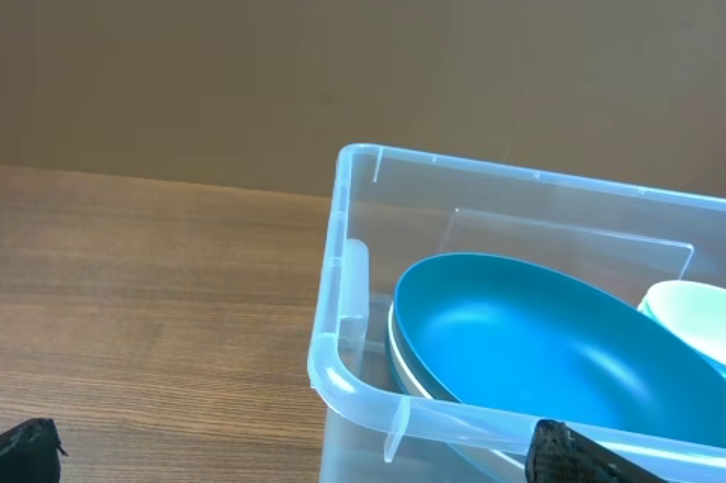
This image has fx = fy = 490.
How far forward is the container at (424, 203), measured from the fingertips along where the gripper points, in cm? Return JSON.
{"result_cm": 29.8}
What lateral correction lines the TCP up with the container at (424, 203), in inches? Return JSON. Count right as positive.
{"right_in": 4.0}
